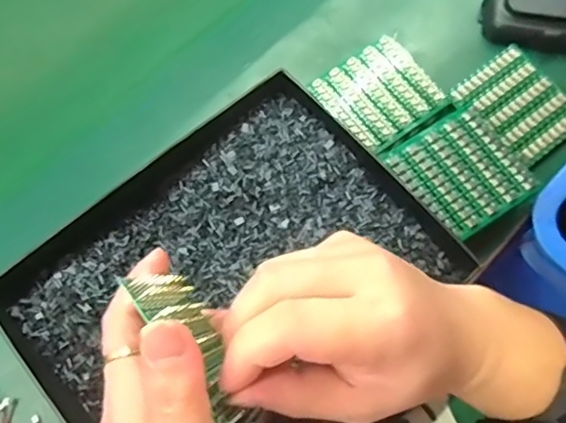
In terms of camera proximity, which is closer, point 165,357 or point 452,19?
point 165,357

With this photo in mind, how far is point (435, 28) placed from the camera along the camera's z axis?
482 mm

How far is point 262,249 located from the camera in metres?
0.36

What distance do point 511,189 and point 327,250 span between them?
0.21 metres

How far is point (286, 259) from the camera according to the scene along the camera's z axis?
0.798 ft

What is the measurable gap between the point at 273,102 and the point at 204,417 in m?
0.22

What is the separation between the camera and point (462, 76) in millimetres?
467

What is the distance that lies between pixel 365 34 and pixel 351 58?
0.137 ft

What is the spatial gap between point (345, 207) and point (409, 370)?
0.468 feet

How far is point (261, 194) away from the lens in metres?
0.36

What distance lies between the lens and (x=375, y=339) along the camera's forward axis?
8.46 inches

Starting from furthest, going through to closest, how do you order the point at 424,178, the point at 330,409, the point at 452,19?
the point at 452,19, the point at 424,178, the point at 330,409

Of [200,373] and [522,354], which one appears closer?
[200,373]

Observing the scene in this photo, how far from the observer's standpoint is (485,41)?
1.566 ft

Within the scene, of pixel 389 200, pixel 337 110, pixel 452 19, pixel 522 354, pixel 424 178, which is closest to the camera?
pixel 522 354

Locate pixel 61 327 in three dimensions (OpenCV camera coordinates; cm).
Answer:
(-13.3, 7.0, 32.9)

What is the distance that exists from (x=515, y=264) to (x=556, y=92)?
0.14 m

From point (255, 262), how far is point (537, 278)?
24.0cm

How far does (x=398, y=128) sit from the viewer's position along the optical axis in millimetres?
437

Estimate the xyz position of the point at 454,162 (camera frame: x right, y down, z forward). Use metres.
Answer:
(0.126, -0.036, 0.402)

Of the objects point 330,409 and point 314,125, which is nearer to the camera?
point 330,409

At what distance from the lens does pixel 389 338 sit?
216mm

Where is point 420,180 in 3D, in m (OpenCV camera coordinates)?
(0.099, -0.023, 0.397)
